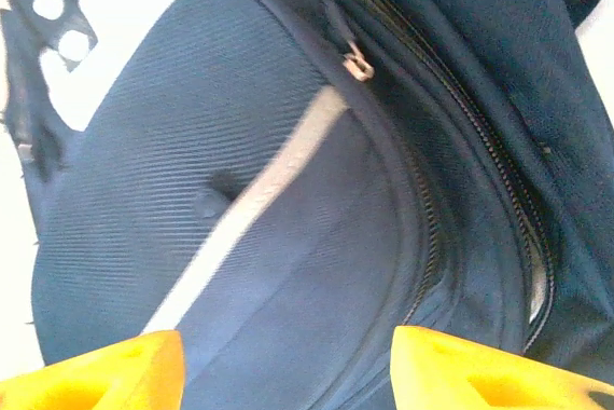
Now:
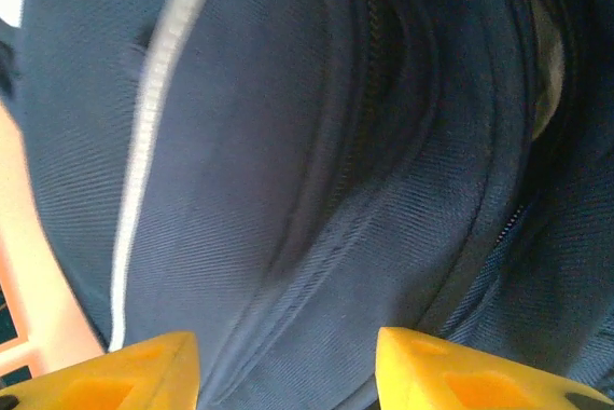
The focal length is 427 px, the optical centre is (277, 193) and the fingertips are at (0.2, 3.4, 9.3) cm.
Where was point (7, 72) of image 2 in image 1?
[45, 156]
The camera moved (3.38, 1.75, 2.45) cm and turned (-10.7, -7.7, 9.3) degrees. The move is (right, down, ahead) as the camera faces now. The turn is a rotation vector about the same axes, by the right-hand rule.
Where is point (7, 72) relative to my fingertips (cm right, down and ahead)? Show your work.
Match in image 1: (45, 156)
Lens distortion: small
Corrected for the turn = (45, 156) rotated by (10.7, 7.7, -9.3) degrees = (101, 111)
Disparity in x = 101 - 7 = 94 px
Pixels from centre = 101 - 277 = -176 px
Depth = (focal length * move right - pixels from centre * move ahead) / disparity = (427 * 3.38 - (-176) * 2.45) / 94 = (1443.26 - (-431.2)) / 94 = 1874.46 / 94 = 19.9 cm
Right of the camera ≈ -12.8 cm
Down from the camera ≈ -5.7 cm
From the fingertips = (right, down, depth) - fingertips = (-12.8, -5.7, 19.9) - (0.2, 3.4, 9.3) = (-13.0, -9.1, 10.6) cm
Between the fingers? no
